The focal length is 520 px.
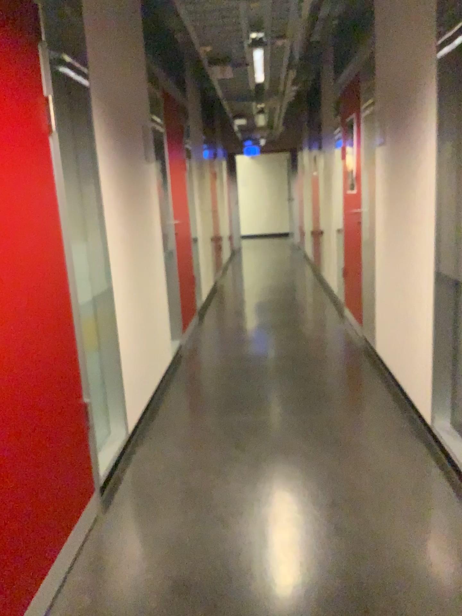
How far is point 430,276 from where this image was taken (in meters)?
2.31

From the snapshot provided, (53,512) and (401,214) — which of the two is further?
(401,214)

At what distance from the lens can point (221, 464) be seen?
2441mm

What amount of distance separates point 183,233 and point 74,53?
2381 millimetres

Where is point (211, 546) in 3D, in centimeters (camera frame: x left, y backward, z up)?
(7, -189, -89)

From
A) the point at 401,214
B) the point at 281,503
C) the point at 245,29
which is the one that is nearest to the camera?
the point at 281,503

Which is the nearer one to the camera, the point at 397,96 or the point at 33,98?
the point at 33,98

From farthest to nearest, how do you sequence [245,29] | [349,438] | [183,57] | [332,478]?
[183,57] → [245,29] → [349,438] → [332,478]

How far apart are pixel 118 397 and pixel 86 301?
0.53 metres

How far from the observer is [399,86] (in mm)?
2727

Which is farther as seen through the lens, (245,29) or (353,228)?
(353,228)

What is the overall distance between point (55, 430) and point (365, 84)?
3.17 m

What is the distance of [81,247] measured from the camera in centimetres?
233

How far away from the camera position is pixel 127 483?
233cm

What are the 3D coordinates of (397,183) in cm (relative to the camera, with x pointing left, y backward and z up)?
(-93, -288, 66)

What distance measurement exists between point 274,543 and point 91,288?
1.36 meters

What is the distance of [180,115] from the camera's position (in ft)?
14.5

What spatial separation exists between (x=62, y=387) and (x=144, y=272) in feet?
4.55

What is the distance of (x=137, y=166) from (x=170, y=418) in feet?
4.86

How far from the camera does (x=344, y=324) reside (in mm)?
4703

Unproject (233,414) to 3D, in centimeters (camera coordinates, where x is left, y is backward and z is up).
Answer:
(-2, -299, -65)

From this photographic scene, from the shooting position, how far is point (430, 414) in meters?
2.50

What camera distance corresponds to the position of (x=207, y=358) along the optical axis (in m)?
3.99
